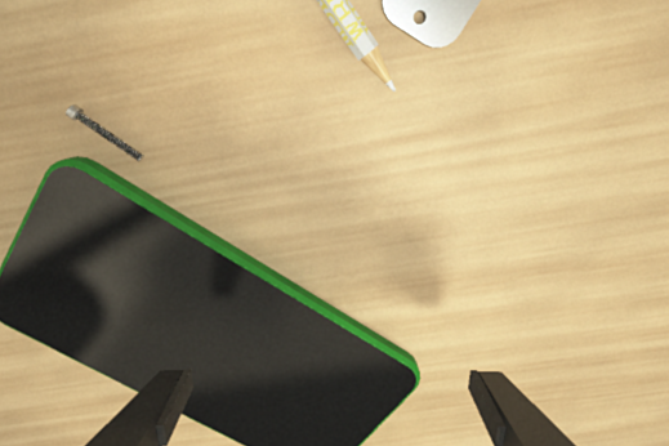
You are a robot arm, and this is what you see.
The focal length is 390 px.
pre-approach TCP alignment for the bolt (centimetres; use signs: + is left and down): (7, -7)
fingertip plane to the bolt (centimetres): 3
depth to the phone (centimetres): 14
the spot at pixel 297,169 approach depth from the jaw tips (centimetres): 3
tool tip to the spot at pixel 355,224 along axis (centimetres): 3
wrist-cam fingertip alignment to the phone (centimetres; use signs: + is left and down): (5, -1)
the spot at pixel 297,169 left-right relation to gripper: left
